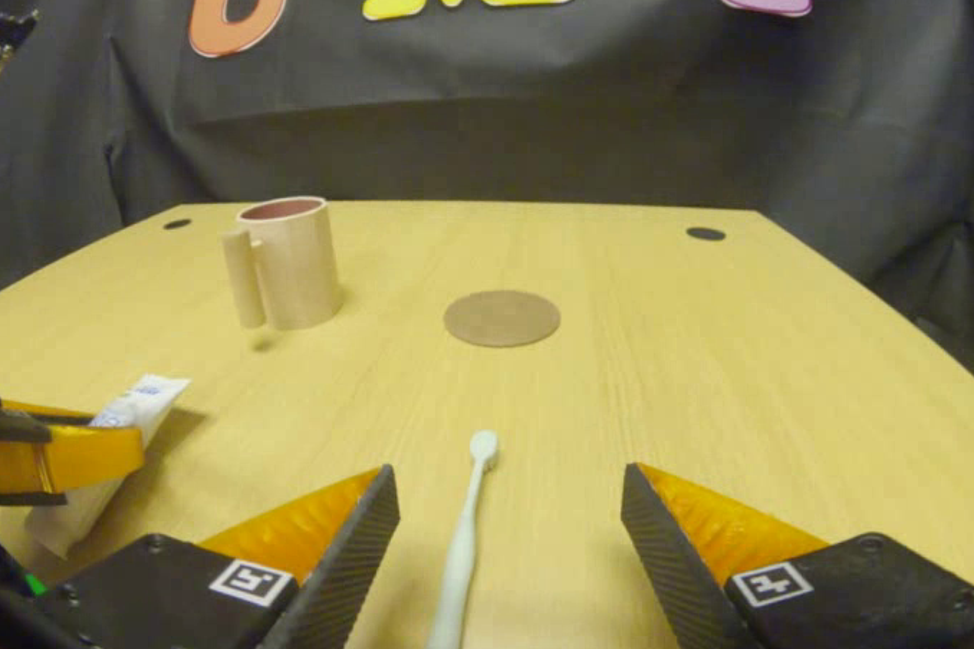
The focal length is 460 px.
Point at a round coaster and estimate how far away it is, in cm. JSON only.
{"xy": [506, 316], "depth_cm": 37.6}
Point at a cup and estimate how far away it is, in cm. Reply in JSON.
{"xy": [276, 244], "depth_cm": 31.4}
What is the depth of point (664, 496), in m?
0.118
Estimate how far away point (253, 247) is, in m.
0.307
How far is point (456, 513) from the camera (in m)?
0.189
